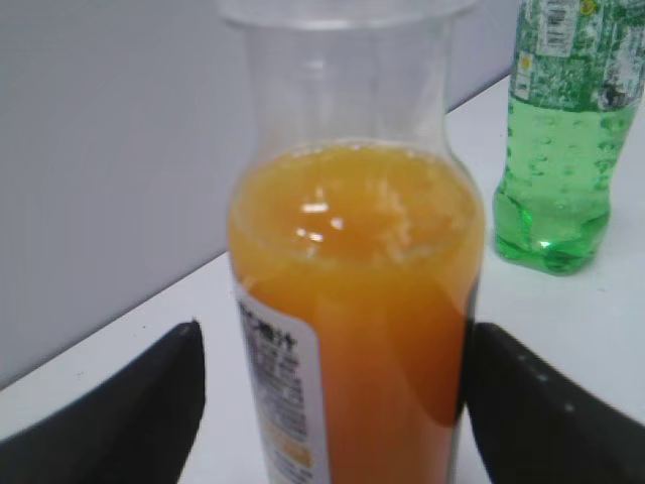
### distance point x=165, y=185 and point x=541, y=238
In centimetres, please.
21.1cm.

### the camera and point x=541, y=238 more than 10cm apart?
Yes.

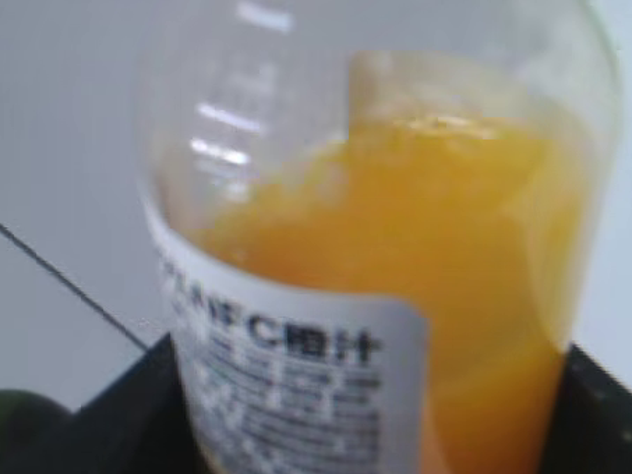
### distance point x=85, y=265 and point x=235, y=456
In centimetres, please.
34.7cm.

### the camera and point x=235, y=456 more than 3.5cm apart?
Yes.

